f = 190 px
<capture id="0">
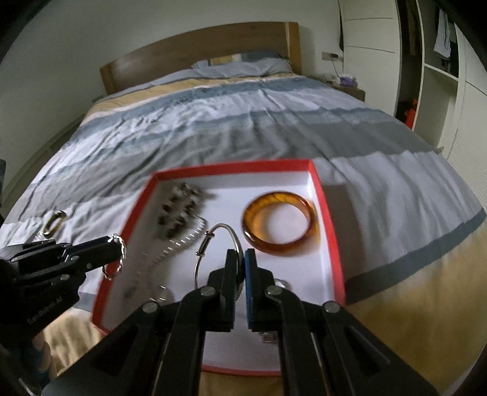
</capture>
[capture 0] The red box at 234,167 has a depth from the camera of 22cm.
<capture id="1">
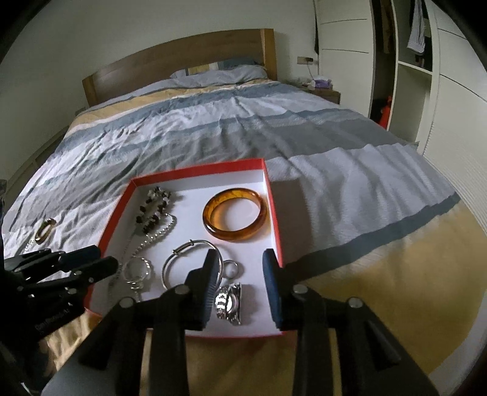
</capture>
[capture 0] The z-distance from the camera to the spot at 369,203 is 19cm.
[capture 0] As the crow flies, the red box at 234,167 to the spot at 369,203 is 17cm.
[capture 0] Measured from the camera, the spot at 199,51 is 114cm away.
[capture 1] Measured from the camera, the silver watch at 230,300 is 15cm away.
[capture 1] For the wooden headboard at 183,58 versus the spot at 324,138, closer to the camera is the spot at 324,138.
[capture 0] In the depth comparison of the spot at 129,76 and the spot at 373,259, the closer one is the spot at 373,259.
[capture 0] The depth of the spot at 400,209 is 17cm.
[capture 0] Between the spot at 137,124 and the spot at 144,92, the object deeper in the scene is the spot at 144,92.
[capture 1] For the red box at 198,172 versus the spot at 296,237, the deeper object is the red box at 198,172.
